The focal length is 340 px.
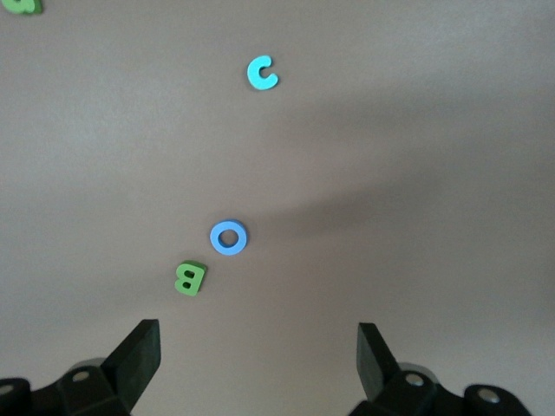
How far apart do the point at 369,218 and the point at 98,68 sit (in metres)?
0.263

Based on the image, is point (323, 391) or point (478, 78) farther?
point (323, 391)

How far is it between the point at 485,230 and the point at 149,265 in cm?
32.2

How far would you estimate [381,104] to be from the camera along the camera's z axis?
28.4 centimetres

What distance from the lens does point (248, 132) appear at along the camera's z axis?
0.938 feet

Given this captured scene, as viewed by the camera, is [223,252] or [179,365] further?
[179,365]

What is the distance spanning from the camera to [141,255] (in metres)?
0.313

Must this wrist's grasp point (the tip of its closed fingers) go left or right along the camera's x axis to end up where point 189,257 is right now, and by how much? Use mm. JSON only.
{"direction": "left", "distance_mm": 75}

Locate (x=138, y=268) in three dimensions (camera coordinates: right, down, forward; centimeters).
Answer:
(-13.4, 5.3, 31.7)

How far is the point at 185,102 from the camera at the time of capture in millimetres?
277

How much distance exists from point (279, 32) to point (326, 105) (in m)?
0.068

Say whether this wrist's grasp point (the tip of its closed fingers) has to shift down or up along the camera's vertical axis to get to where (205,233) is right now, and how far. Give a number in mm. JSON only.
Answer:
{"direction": "up", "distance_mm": 42}

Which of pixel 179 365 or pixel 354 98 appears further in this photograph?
pixel 179 365

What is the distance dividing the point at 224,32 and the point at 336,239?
20.1 centimetres

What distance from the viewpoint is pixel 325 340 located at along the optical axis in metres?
0.348

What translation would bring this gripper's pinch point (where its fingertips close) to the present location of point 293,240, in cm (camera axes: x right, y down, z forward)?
(2.3, -3.5, 15.1)

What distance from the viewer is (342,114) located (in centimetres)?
28.5

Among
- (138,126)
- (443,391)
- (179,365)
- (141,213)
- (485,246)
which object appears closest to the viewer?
(443,391)

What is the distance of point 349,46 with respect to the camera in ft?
0.887

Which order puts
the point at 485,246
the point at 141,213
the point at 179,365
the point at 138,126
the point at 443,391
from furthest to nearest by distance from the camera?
1. the point at 179,365
2. the point at 485,246
3. the point at 141,213
4. the point at 138,126
5. the point at 443,391

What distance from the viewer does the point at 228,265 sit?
0.320 metres

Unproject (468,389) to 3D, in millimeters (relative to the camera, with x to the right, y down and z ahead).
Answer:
(56, 53, 100)

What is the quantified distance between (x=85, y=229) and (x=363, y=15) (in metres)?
0.301

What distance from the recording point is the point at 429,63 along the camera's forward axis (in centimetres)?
27.7

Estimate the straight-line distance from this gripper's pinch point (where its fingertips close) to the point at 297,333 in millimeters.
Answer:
192

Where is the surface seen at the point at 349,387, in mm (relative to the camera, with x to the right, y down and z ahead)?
(76, 193, 366)

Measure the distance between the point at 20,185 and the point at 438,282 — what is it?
0.398 m
